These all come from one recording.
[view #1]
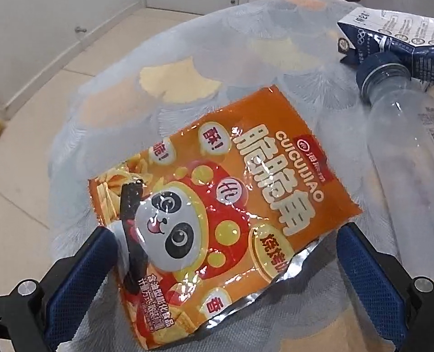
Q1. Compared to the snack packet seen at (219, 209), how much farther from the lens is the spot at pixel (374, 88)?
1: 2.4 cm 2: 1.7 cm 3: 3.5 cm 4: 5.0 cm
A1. 4

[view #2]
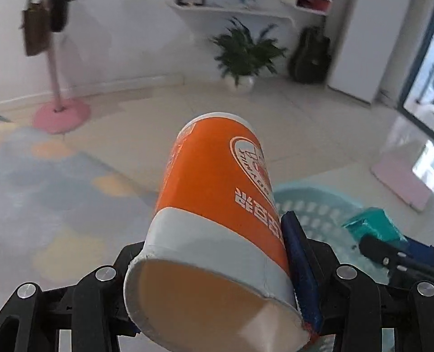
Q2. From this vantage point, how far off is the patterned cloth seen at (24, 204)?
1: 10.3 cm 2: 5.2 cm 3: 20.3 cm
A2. 3

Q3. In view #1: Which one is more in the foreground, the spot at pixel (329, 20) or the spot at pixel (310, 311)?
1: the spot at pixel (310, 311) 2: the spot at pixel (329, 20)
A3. 1

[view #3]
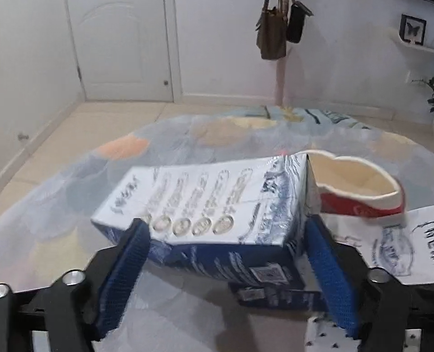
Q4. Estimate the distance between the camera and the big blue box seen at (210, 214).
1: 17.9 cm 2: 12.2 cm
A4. 2

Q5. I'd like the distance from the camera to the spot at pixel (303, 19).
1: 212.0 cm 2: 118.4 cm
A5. 2

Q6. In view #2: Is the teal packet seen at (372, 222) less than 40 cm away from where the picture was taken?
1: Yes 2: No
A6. 1

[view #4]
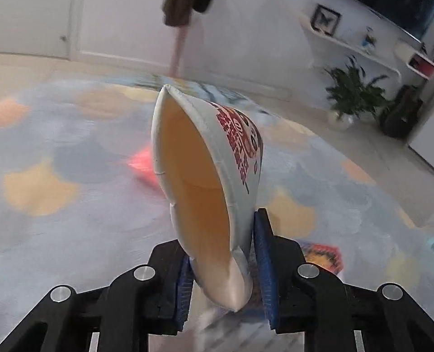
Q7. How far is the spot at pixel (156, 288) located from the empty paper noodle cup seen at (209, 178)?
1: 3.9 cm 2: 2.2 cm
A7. 1

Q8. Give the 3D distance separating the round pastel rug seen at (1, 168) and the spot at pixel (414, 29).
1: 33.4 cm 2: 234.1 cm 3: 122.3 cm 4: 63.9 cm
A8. 2

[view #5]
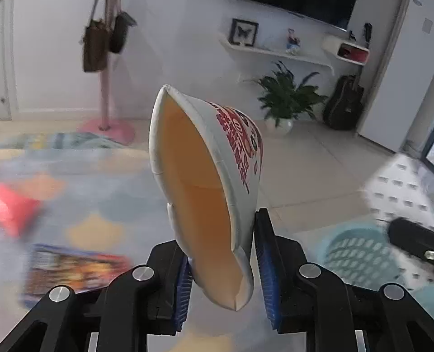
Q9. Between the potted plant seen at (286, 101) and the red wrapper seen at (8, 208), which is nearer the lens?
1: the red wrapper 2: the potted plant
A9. 1

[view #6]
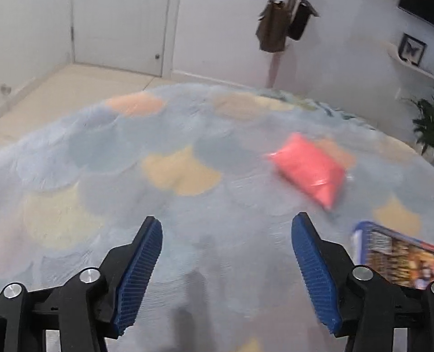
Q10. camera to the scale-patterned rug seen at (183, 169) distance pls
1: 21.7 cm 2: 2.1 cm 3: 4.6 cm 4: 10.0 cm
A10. 1

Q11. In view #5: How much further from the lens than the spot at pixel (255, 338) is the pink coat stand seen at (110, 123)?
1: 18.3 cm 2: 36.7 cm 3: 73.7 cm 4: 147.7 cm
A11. 4

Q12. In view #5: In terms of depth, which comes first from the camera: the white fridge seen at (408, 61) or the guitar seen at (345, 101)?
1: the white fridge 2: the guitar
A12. 1

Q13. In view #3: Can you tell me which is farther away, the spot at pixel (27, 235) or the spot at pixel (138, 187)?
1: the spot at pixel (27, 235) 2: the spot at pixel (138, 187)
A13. 1

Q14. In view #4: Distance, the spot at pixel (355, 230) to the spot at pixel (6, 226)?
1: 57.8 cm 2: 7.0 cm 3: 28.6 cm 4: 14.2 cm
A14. 3

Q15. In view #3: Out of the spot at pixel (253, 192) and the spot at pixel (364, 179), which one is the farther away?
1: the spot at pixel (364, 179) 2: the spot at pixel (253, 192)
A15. 1

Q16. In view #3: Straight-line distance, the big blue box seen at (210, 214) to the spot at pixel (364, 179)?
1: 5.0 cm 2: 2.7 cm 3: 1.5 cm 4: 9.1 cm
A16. 4

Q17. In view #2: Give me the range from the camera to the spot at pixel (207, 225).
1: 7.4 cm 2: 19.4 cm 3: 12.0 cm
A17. 1

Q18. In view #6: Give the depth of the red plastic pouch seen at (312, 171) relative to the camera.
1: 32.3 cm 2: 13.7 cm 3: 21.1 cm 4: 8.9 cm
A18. 3

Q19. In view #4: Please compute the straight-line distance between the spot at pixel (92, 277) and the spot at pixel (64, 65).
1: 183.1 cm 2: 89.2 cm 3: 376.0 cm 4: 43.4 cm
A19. 1

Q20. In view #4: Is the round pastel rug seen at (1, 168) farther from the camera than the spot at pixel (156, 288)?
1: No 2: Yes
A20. 2

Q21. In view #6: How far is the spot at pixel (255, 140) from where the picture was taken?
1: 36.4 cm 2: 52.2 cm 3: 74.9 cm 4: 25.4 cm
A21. 4

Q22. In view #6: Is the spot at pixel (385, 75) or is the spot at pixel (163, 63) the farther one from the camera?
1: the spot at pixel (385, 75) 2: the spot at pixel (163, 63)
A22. 2

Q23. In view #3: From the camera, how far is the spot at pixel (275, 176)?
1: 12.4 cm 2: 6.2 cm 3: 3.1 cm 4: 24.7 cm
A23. 1

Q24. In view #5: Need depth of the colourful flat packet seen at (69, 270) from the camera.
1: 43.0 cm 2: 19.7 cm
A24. 2

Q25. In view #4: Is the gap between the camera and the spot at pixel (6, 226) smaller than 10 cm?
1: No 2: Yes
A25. 1

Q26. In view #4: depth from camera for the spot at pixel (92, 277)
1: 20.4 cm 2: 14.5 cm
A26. 2

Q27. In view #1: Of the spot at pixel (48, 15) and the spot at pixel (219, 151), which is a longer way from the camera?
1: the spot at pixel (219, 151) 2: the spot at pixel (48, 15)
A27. 2

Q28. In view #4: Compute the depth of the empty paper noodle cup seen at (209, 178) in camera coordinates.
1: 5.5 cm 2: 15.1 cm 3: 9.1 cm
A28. 3

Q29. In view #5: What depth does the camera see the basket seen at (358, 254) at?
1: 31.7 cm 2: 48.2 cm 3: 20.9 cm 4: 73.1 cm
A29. 2

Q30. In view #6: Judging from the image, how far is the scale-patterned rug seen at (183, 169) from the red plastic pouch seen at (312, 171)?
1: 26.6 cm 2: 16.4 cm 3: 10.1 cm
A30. 3

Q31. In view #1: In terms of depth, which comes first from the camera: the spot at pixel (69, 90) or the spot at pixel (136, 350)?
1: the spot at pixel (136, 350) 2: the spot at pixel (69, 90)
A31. 1

